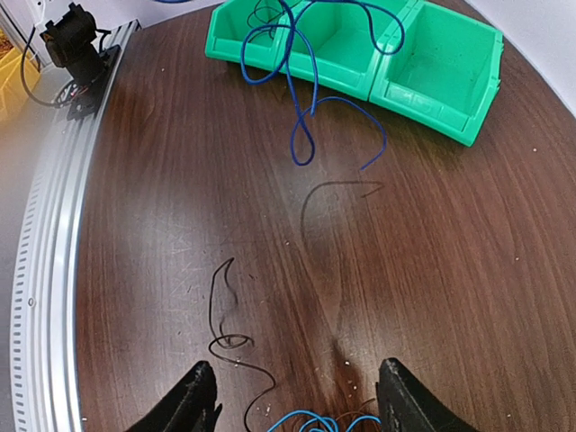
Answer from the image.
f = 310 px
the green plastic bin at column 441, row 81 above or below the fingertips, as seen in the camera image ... above
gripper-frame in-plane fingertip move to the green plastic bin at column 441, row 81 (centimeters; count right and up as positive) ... (19.4, 10.9)
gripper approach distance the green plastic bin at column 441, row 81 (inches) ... 12.7
